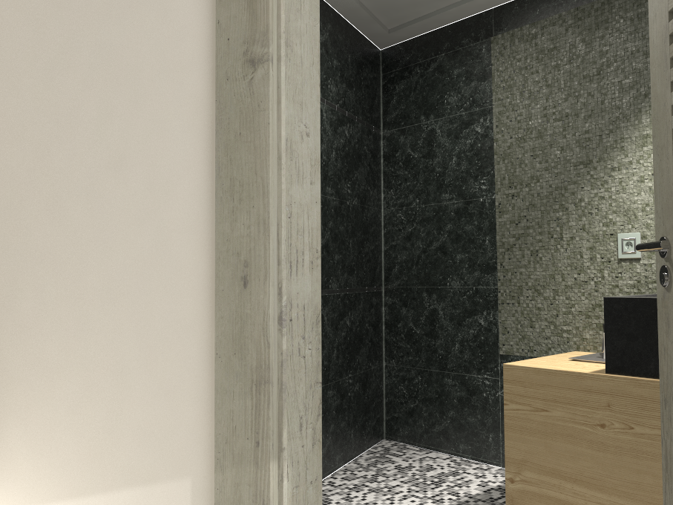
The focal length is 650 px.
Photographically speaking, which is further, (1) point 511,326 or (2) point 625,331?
(1) point 511,326

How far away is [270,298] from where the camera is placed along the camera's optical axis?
129cm

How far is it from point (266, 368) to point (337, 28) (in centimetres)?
320

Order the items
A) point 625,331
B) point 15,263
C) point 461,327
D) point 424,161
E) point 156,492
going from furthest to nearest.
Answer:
1. point 424,161
2. point 461,327
3. point 625,331
4. point 15,263
5. point 156,492

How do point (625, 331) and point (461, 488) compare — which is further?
point (461, 488)

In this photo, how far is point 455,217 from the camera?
13.5 feet

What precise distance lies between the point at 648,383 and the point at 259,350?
5.93 ft

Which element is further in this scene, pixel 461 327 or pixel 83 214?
pixel 461 327

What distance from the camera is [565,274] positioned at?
345cm

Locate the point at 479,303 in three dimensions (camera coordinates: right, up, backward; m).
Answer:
(0.88, -0.32, -3.94)

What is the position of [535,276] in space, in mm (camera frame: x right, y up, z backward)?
(1138, -140, -3611)

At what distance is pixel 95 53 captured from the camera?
1.65m

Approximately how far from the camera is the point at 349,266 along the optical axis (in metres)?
4.14

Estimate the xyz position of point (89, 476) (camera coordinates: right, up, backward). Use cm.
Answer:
(-57, -52, -161)

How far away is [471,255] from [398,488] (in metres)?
1.44

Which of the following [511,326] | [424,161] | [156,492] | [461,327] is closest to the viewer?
[156,492]

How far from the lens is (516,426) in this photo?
2.94 m

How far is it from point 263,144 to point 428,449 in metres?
3.40

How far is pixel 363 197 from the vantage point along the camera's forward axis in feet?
14.4

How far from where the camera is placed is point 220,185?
4.53ft

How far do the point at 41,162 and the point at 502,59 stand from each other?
9.37 ft

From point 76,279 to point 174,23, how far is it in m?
0.65

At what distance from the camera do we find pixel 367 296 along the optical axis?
440 cm
